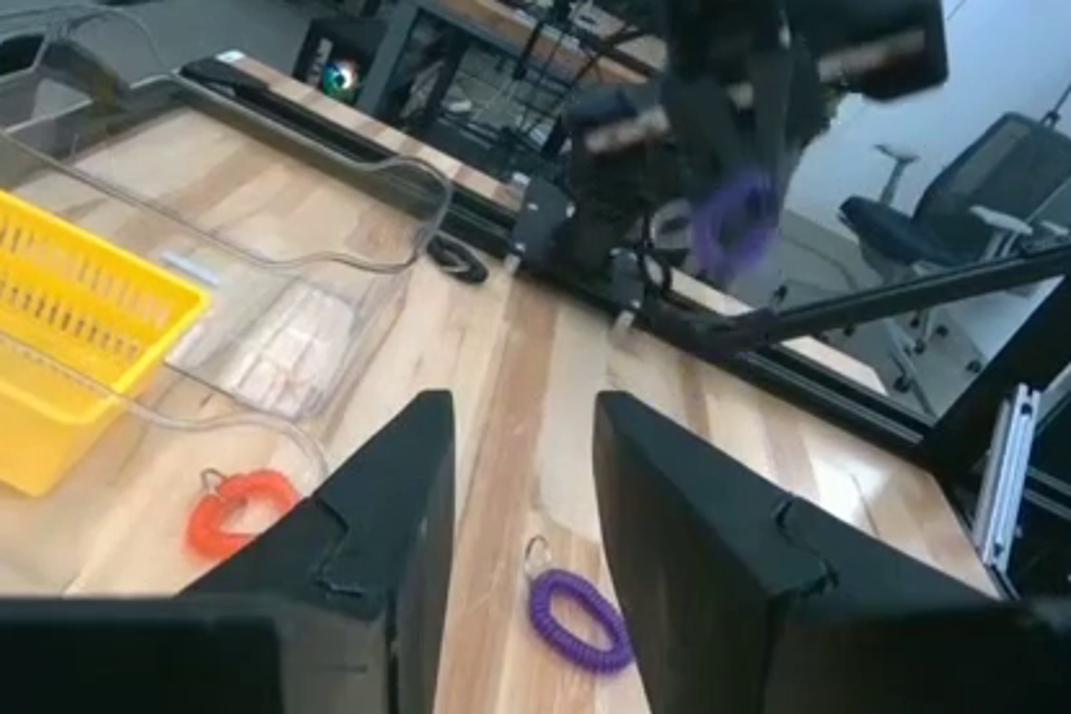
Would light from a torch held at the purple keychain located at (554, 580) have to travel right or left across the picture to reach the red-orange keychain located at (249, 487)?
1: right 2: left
2
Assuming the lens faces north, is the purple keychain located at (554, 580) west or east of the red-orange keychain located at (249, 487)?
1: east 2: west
1
